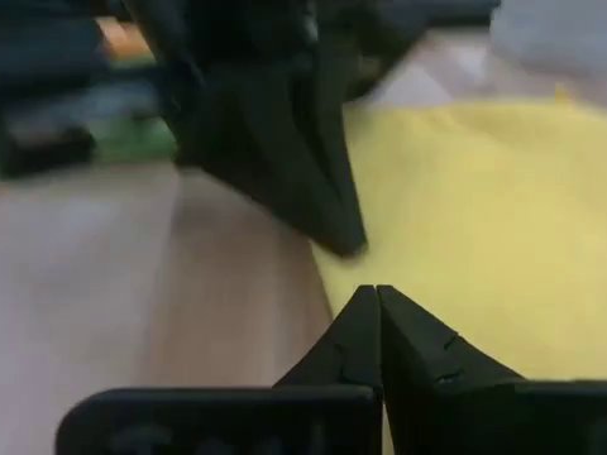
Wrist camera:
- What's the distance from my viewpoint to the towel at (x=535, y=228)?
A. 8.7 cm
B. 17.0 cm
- B. 17.0 cm
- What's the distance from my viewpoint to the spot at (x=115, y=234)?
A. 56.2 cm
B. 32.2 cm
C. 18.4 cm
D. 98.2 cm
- C. 18.4 cm
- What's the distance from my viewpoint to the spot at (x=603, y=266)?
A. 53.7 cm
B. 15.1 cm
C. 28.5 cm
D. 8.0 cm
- B. 15.1 cm
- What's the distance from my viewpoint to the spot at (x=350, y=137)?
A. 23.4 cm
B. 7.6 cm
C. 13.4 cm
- A. 23.4 cm
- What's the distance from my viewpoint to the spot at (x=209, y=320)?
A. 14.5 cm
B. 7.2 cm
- A. 14.5 cm
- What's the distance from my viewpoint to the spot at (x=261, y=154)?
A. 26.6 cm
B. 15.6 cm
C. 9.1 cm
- B. 15.6 cm
